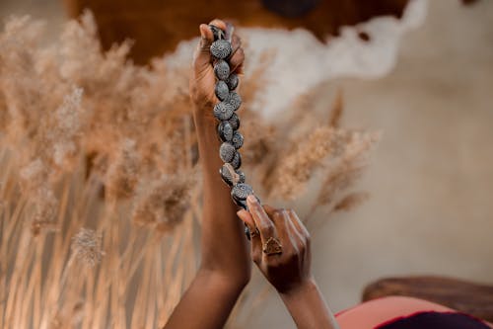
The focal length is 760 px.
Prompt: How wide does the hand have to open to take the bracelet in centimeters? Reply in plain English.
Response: The bracelet is roughly 2.4 centimeters across.

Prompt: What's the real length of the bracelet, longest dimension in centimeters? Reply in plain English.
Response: The span of the bracelet along its longest direction is 24.0 centimeters.

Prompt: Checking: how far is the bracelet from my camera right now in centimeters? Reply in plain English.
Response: The camera sees the bracelet at a depth of 85.7 centimeters.

